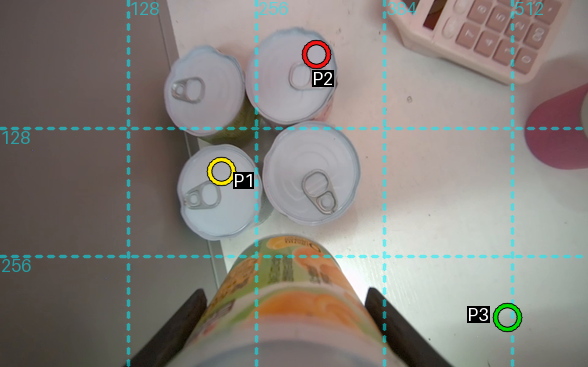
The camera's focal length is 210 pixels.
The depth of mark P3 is 18.2 centimetres.
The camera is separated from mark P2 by 16.4 centimetres.
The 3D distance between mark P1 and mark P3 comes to 27.8 centimetres.
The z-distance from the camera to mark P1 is 17.2 centimetres.
